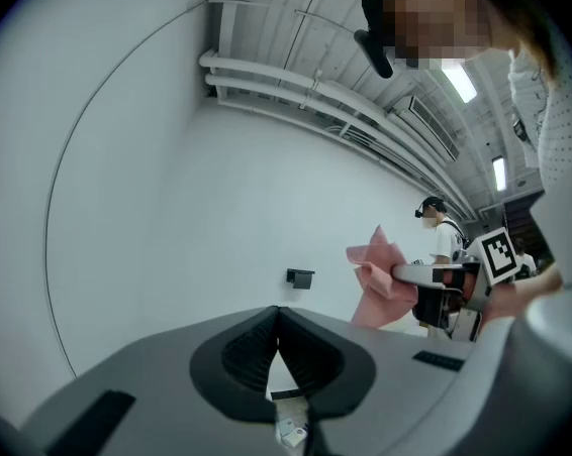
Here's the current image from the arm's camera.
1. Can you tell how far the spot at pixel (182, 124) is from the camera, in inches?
36.5in
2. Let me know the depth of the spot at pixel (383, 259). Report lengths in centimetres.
21.0cm
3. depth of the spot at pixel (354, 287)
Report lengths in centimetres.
125.5cm
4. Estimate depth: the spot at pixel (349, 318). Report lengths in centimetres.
117.6cm
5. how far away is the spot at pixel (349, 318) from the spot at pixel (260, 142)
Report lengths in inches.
67.7in
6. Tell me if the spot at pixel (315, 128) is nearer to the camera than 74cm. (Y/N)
N
